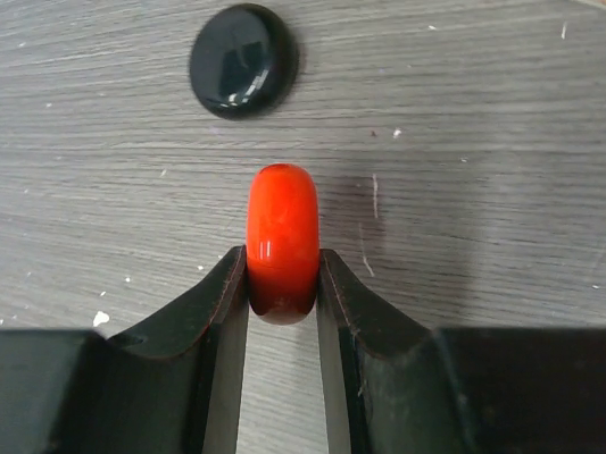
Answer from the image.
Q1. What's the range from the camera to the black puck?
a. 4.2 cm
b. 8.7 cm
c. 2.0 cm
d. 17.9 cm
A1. d

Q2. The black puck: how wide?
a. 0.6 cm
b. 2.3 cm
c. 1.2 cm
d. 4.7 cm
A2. d

